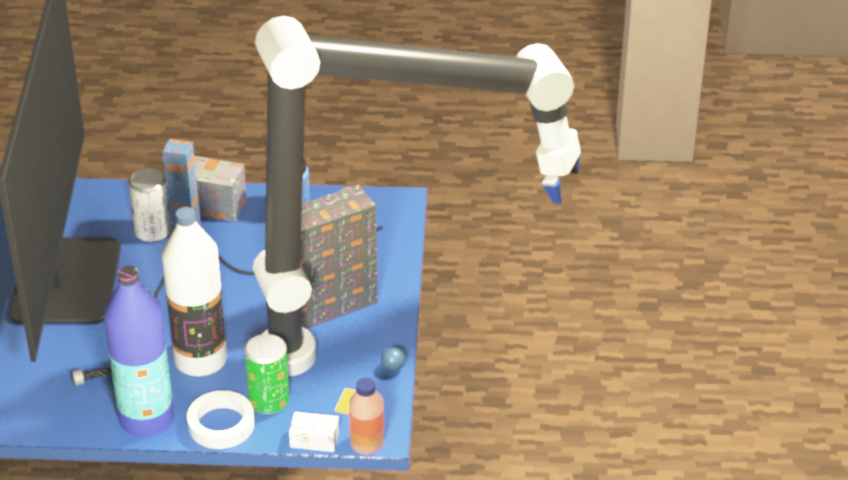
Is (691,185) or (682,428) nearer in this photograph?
(682,428)

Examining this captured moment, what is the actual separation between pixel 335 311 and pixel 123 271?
482 mm

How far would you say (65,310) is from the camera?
323.3 centimetres

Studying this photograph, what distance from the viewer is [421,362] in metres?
4.130

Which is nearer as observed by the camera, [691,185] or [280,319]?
[280,319]

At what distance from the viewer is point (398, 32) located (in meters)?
5.106

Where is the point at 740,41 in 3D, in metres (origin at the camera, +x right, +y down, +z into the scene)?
(0.835, -0.523, 5.000)

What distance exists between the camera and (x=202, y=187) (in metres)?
3.396

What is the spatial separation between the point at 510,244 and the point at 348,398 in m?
1.411

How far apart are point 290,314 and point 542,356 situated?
1190 mm

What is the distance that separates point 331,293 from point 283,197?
1.081 feet

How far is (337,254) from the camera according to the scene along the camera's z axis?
3.144m

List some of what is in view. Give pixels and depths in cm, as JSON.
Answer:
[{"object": "box", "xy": [180, 178], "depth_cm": 331.3}, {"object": "ball", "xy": [392, 359], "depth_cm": 310.7}]

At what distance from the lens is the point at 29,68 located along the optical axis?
117.84 inches

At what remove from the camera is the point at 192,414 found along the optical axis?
3.024 meters

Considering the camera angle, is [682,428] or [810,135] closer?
[682,428]

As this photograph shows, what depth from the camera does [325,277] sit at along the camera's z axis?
316.1 cm

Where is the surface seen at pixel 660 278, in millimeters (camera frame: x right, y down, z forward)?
(542, 88, 4342)
